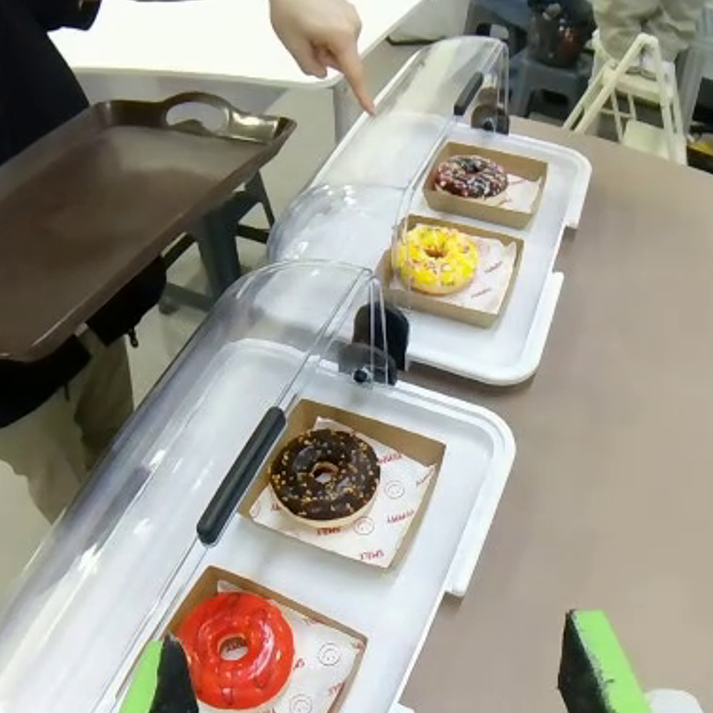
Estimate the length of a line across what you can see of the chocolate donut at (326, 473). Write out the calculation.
Real span ≈ 9.3 cm
Edges: (289, 513), (362, 440)
Span in the image = √((362 − 289)² + (513 − 440)²) = 103 px
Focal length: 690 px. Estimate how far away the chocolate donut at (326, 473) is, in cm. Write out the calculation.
Distance from the camera = focal length × real span / span in the image = 690 × 9.3 / 103 = 62.3 cm
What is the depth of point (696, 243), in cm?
85.6
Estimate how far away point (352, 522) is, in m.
0.586
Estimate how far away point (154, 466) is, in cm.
61.9
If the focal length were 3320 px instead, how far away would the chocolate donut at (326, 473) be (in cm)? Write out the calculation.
Distance from the camera = focal length × real span / span in the image = 3320 × 9.3 / 103 = 299.8 cm
